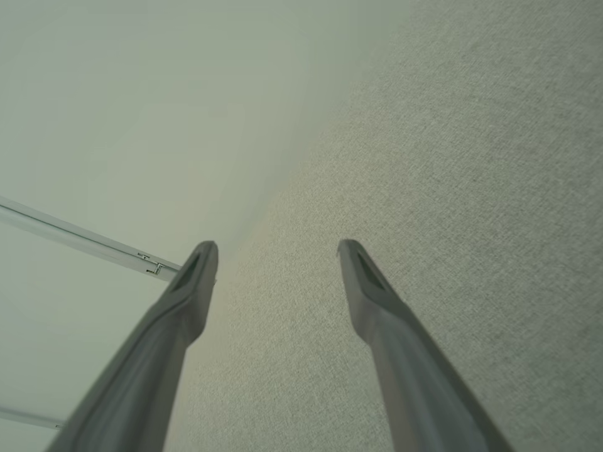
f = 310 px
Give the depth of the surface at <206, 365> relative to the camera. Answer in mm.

381

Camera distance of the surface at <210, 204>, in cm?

78.1

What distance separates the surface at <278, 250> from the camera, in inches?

13.8

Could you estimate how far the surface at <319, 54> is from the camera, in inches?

25.8

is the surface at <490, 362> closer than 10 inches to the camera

yep

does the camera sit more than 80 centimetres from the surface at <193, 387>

nope

